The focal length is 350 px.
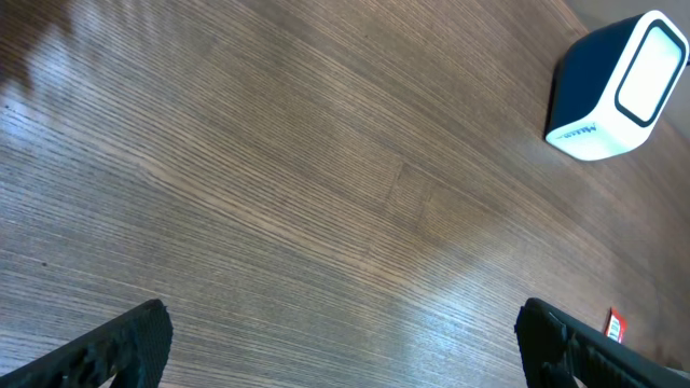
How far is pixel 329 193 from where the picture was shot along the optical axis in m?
0.256

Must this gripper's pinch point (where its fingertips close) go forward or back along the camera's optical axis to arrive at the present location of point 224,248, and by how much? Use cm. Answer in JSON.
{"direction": "forward", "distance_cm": 12.6}

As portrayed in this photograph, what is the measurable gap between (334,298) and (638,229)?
0.445m

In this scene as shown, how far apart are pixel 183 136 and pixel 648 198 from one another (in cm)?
57.7

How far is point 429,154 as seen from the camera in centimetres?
30.1

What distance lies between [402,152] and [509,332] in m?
0.206

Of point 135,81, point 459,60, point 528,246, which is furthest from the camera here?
point 528,246

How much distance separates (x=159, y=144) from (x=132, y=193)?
0.032 meters

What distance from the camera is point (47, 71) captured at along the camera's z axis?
18.5cm

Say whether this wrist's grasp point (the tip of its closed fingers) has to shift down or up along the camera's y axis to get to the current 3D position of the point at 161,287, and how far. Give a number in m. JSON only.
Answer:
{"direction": "down", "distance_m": 0.020}

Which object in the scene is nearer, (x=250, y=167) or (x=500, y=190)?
(x=250, y=167)

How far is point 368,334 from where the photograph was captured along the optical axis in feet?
0.868

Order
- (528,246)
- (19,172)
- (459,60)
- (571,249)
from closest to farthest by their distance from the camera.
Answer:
(19,172) < (459,60) < (528,246) < (571,249)

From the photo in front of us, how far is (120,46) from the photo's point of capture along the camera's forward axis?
0.658ft

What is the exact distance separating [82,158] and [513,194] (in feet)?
1.147

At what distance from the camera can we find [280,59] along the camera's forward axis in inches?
9.62

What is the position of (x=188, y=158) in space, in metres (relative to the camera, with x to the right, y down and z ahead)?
(-0.097, -0.022, 0.214)

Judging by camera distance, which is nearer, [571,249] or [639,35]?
[639,35]

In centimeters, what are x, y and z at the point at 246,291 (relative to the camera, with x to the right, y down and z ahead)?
(-6.4, 6.2, 22.6)

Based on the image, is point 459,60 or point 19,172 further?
point 459,60

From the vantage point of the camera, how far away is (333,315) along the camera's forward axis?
253 millimetres

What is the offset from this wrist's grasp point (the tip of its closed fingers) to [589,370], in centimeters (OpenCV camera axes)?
(4.9, 0.1, -2.7)

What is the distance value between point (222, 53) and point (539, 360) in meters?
0.232

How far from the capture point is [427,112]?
0.993 feet

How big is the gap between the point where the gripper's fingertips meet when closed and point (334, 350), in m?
0.175

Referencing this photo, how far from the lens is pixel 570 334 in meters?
0.074

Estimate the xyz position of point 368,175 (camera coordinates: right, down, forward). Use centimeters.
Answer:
(1.7, -1.5, 27.2)
